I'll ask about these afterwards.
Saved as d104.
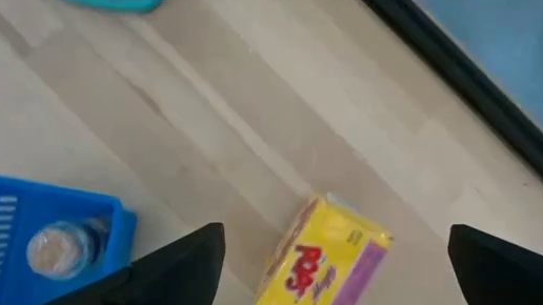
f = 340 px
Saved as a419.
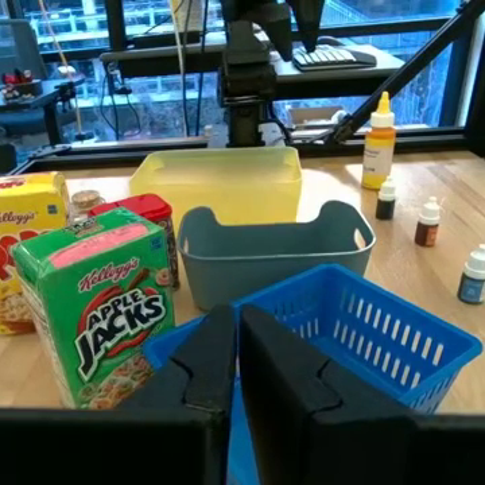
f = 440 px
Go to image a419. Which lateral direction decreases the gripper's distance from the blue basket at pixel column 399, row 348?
Right.
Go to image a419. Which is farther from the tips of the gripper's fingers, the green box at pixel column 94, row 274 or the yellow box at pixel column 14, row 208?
The yellow box.
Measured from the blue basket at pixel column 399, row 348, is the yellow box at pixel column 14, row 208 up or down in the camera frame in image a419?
Up.
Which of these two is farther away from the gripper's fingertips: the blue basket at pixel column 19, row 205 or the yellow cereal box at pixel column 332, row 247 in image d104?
The blue basket.
